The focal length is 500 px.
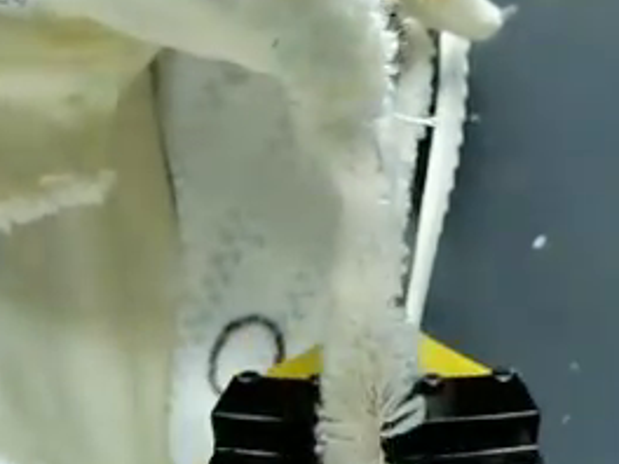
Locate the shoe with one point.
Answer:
(101, 64)

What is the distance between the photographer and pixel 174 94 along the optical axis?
0.14 meters

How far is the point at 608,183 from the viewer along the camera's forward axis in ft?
0.43

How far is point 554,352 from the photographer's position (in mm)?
143

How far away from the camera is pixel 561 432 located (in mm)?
146

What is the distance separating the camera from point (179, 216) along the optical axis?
144mm

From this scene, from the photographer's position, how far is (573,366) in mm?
142

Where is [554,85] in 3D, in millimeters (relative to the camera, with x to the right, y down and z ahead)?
(73, -43, 131)

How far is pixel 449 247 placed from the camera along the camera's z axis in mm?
143

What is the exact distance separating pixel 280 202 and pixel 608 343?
115 millimetres

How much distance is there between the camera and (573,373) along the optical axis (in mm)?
143

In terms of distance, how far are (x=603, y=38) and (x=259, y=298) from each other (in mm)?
132

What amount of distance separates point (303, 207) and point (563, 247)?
7.9 cm

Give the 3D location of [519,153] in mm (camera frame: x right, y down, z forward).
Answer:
(62, -22, 136)

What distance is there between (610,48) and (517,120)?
0.04 metres
